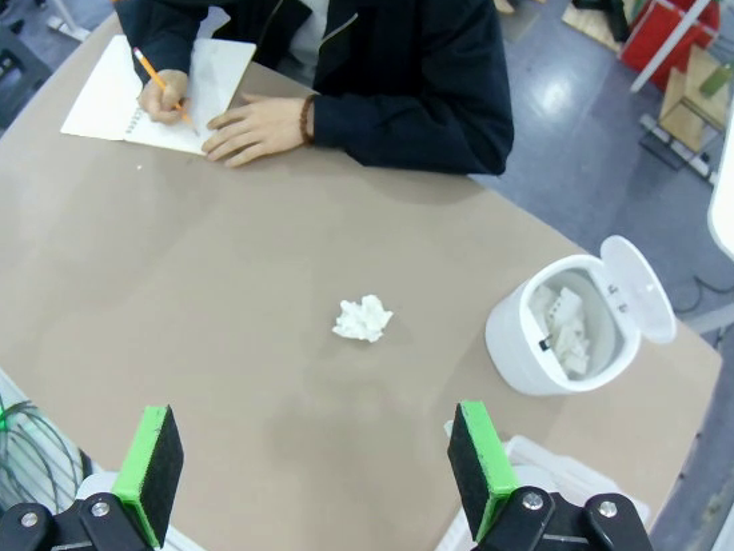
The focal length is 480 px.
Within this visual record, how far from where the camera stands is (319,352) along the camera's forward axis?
57.9cm

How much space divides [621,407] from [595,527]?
0.582 m

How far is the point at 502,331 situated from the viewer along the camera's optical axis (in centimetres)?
52.2

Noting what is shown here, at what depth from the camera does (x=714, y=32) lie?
137.4cm

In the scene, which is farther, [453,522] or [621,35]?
[621,35]

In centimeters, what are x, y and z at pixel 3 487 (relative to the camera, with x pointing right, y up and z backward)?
(-64.7, -36.8, -62.9)

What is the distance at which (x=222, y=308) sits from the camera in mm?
589

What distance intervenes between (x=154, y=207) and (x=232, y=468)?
14.30 inches

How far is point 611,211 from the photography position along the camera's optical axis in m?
1.634

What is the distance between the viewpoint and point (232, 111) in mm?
616

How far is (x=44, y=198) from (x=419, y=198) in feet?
1.844

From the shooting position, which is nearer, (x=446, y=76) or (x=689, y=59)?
(x=446, y=76)

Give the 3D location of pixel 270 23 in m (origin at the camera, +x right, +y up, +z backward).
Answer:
(-0.153, 0.408, -0.703)

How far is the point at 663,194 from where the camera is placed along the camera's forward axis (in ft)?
5.467

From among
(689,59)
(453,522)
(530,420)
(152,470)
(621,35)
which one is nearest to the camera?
(152,470)

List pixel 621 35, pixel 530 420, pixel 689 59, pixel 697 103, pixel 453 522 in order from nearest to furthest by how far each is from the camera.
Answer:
pixel 453 522 < pixel 530 420 < pixel 697 103 < pixel 689 59 < pixel 621 35

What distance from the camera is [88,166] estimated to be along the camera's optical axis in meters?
0.640

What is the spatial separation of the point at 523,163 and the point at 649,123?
2.131 ft

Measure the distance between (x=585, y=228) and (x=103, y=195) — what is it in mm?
1517

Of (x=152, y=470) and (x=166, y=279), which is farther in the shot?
(x=166, y=279)

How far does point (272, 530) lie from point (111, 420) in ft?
0.817

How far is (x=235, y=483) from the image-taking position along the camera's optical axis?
533 millimetres

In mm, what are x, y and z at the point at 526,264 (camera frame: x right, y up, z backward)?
(209, 15, -617)
